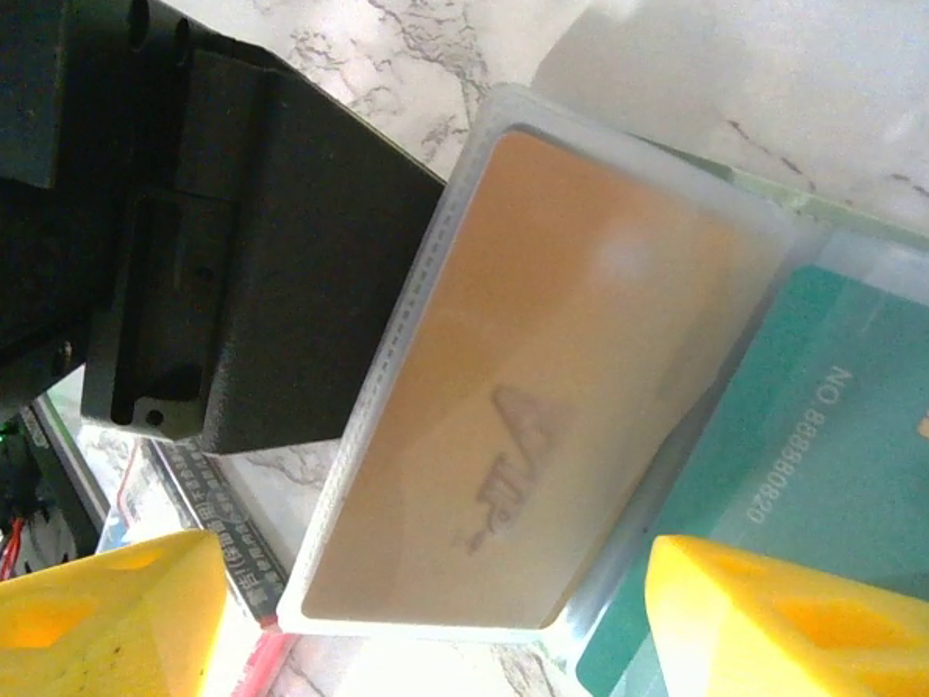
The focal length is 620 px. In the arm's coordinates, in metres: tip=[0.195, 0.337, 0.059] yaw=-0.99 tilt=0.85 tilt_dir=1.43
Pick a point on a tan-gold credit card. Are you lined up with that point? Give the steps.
Tan-gold credit card: at (594, 297)
Where the gripper would land if lowered straight down: (489, 546)
Gap right in the image ≈ 0.022 m
Gap up in the image ≈ 0.039 m
Image right, in the arm's axes = (cos(yaw), sin(yaw)) = (cos(-0.99), sin(-0.99)) = (0.549, -0.836)
Image up, in the arm's axes = (-sin(yaw), cos(yaw)) = (0.836, 0.549)
Move = gap right × image right + gap up × image up = 0.022 × (0.549, -0.836) + 0.039 × (0.836, 0.549) = (0.045, 0.003) m
Goal = tip + move = (0.195, 0.337) + (0.045, 0.003) = (0.240, 0.340) m
Distance to move = √(0.045² + 0.003²) = 0.045 m
Lined up (within 0.02 m)? 0.045 ≥ 0.02, so no
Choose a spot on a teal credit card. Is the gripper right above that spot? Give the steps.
Teal credit card: at (809, 469)
Where the gripper would land if lowered straight down: (489, 546)
Gap right in the image ≈ 0.044 m
Gap up in the image ≈ 0.014 m
Image right, in the arm's axes = (cos(yaw), sin(yaw)) = (cos(-0.99), sin(-0.99)) = (0.549, -0.836)
Image up, in the arm's axes = (-sin(yaw), cos(yaw)) = (0.836, 0.549)
Move = gap right × image right + gap up × image up = 0.044 × (0.549, -0.836) + 0.014 × (0.836, 0.549) = (0.036, -0.029) m
Goal = tip + move = (0.195, 0.337) + (0.036, -0.029) = (0.231, 0.308) m
Distance to move = √(0.036² + (-0.029)²) = 0.046 m
Lined up (within 0.02 m)? 0.046 ≥ 0.02, so no
